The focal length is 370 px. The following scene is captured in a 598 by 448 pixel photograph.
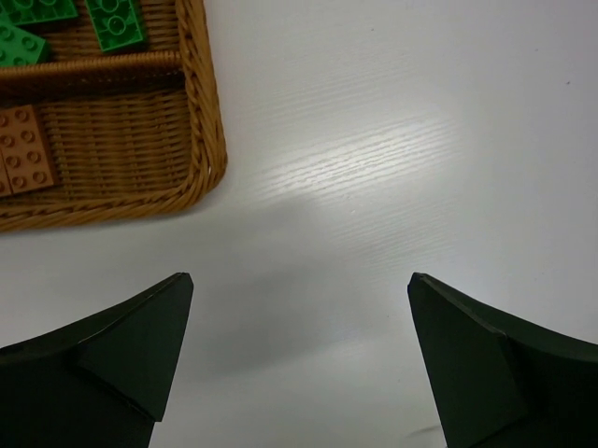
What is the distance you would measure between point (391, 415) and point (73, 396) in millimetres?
315

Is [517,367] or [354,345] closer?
[517,367]

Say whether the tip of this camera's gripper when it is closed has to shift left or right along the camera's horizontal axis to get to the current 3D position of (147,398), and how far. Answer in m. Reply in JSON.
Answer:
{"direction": "left", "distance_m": 0.043}

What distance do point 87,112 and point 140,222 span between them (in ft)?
0.318

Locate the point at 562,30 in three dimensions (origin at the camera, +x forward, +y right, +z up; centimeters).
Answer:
(30.5, 21.5, 16.6)

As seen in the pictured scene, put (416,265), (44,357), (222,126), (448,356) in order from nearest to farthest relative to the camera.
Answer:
(44,357)
(448,356)
(222,126)
(416,265)

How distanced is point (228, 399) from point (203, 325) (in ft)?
0.232

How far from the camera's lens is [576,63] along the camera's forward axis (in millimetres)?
307

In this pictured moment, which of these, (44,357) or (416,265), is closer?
(44,357)

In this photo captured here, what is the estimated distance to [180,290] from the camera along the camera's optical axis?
13.7 cm

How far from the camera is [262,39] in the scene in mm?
297

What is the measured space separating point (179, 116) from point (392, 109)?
6.88 inches

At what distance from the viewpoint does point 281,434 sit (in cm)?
32.5

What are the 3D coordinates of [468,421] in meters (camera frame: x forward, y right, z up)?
(0.097, 0.044, -0.052)

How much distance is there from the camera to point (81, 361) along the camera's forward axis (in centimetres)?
7.5

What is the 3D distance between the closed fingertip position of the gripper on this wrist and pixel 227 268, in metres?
0.174

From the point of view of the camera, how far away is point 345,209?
31.1 cm

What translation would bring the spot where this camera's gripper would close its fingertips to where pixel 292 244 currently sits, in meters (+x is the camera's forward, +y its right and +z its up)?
(0.162, -0.008, 0.008)

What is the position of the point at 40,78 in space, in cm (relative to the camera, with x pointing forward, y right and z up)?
(24.6, -18.0, 10.1)

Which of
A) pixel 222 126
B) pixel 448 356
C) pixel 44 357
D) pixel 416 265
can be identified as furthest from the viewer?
pixel 416 265

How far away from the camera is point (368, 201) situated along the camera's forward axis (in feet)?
1.021

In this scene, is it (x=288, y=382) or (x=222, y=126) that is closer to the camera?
(x=222, y=126)

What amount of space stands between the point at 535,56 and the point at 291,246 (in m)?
0.262

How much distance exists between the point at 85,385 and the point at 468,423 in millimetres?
94

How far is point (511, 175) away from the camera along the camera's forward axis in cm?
31.5

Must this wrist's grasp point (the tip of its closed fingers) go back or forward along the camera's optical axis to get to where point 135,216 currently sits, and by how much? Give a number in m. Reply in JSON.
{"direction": "forward", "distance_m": 0.099}

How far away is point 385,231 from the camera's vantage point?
31.4 cm
